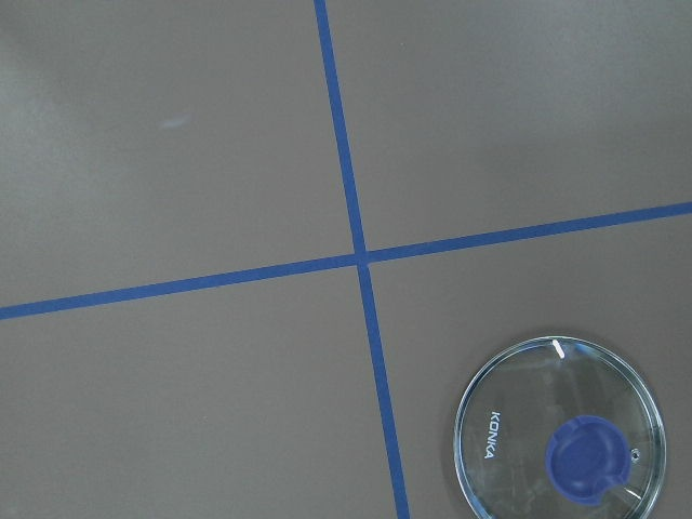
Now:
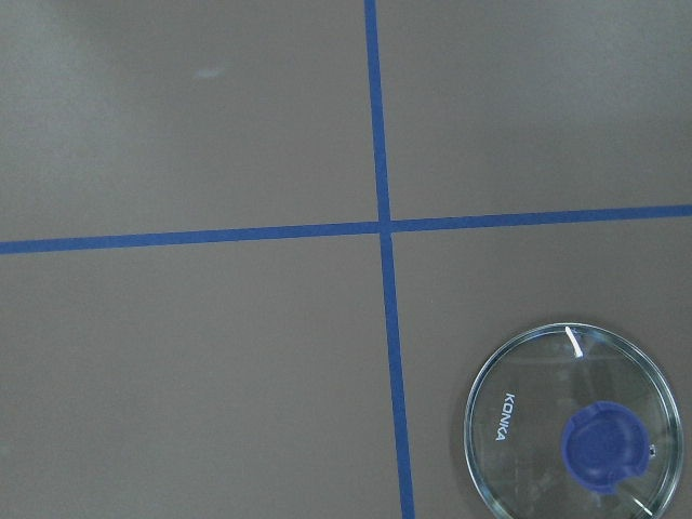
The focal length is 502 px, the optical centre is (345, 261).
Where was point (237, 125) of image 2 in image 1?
[206, 172]
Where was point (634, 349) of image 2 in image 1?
[614, 358]
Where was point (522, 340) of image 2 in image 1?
[504, 357]
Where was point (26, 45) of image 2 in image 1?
out of view
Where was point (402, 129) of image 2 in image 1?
[369, 160]
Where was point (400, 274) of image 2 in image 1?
[379, 303]
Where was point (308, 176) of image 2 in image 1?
[281, 216]
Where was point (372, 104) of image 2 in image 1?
[337, 138]
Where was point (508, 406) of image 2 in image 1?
[494, 424]
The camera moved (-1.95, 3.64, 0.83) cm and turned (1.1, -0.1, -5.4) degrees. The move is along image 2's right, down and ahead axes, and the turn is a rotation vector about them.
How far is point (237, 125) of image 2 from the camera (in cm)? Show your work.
Match in image 1: (206, 172)
Lens distortion: small
With the camera's turn undone = (206, 172) rotated by (-1.1, 0.1, 5.4) degrees = (216, 169)
Shift in y = 169 - 125 = 44 px
Pixels from centre = 169 - 261 = -92 px
Depth = (focal length · move down - pixels from centre · move ahead) / shift = (502 · 3.64 - (-92) · 0.83) / 44 = (1827.28 - (-76.36)) / 44 = 1903.64 / 44 = 43.3 cm
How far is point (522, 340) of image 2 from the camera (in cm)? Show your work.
Match in image 1: (504, 357)
Lens distortion: small
With the camera's turn undone = (504, 357) rotated by (-1.1, 0.1, 5.4) degrees = (495, 382)
Shift in y = 382 - 340 = 42 px
Pixels from centre = 382 - 261 = 121 px
Depth = (focal length · move down - pixels from centre · move ahead) / shift = (502 · 3.64 - 121 · 0.83) / 42 = (1827.28 - 100.43) / 42 = 1726.85 / 42 = 41.1 cm
